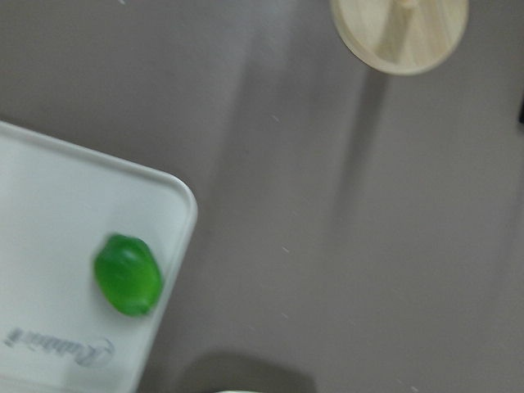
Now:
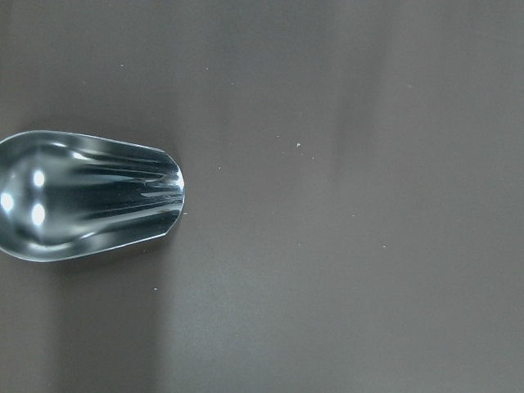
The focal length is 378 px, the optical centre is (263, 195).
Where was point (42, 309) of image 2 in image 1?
out of view
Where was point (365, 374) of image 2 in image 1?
out of view
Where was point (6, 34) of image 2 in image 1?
[214, 294]
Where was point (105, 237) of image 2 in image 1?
out of view
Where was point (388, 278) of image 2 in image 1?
out of view
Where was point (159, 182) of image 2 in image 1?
out of view
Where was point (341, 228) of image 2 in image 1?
out of view
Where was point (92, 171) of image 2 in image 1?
out of view
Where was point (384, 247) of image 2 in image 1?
out of view
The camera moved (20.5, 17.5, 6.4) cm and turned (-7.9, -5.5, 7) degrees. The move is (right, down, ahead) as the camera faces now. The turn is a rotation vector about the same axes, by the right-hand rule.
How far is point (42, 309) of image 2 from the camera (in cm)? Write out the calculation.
Match in image 1: out of view, so can't triangulate
Estimated depth: about 32.4 cm
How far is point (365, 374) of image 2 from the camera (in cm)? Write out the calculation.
Match in image 1: out of view, so can't triangulate
Estimated depth: about 35.0 cm
